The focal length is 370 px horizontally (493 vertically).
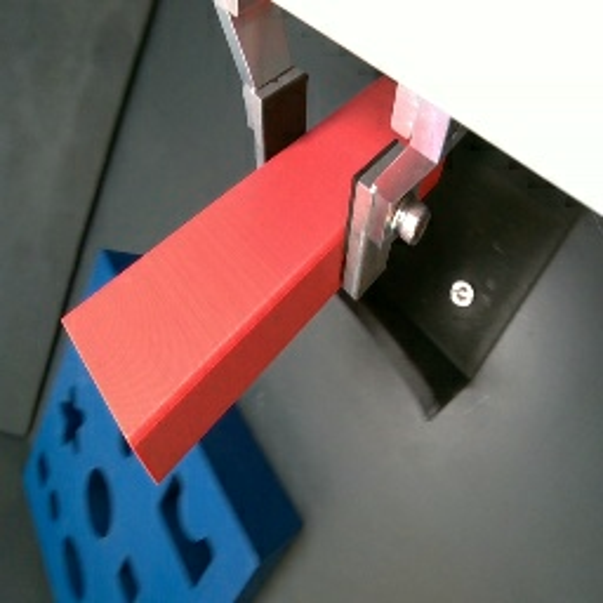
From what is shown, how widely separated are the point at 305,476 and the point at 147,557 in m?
0.125

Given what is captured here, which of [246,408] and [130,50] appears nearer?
[246,408]

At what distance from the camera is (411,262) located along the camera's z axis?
207 millimetres

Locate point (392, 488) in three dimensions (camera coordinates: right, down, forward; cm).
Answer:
(5.8, 8.2, 21.7)

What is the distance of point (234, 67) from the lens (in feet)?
0.973

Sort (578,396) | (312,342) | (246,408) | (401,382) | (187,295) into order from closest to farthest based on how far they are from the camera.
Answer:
(187,295) < (578,396) < (401,382) < (312,342) < (246,408)

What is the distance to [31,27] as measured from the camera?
0.340 m

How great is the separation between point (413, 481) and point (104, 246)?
1.164 ft

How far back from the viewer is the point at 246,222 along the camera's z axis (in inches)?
5.16

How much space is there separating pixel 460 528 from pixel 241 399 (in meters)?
0.161

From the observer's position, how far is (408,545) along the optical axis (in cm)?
21.1

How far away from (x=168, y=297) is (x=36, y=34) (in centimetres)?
35.8

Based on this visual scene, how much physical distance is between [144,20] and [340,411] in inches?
12.96

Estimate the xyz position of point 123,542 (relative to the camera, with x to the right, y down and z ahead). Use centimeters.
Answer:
(-13.2, 13.8, 28.2)

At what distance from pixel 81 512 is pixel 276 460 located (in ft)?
0.619

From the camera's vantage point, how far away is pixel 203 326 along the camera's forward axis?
110 millimetres

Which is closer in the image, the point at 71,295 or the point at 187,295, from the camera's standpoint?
the point at 187,295

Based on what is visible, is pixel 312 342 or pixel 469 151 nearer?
pixel 469 151

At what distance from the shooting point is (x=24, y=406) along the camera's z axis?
18.66 inches

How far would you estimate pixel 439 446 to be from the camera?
203 mm

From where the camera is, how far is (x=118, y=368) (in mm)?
103

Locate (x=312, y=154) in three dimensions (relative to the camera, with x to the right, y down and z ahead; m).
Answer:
(0.007, -0.046, 0.150)

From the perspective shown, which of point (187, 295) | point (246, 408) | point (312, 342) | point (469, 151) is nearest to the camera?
point (187, 295)
